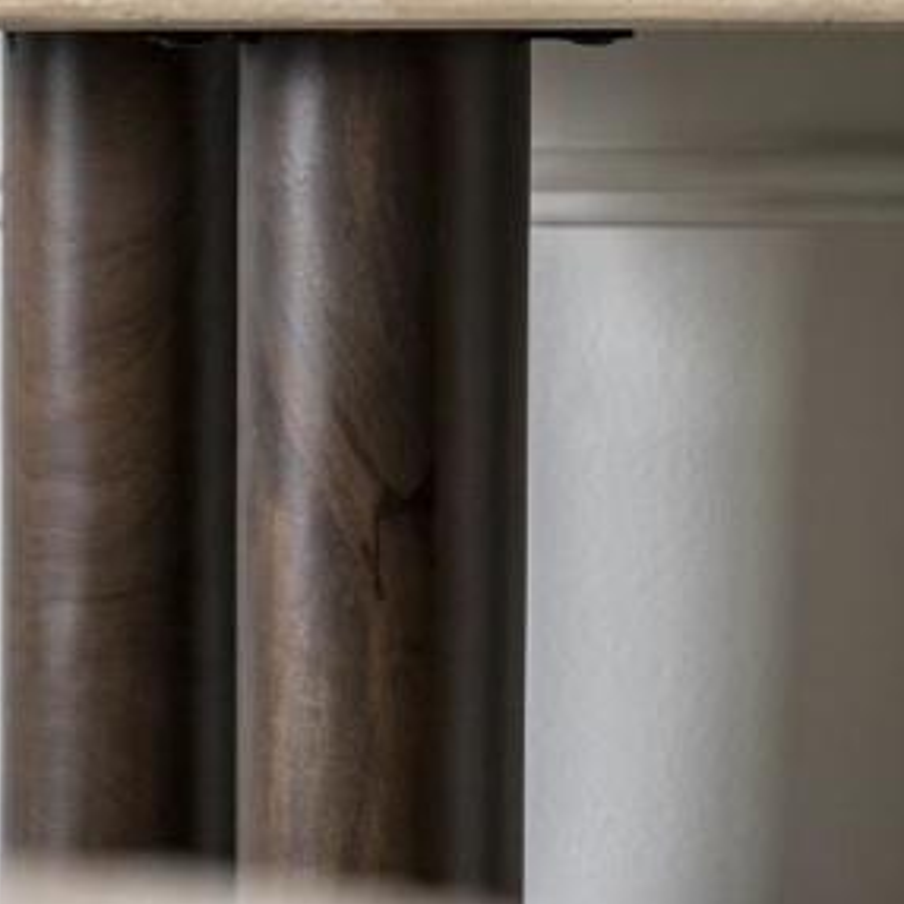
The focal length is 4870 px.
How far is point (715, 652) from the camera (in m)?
2.586
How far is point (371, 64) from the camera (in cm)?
197.8
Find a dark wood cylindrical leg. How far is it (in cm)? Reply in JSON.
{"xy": [384, 453], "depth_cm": 199.4}
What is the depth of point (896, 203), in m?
2.575
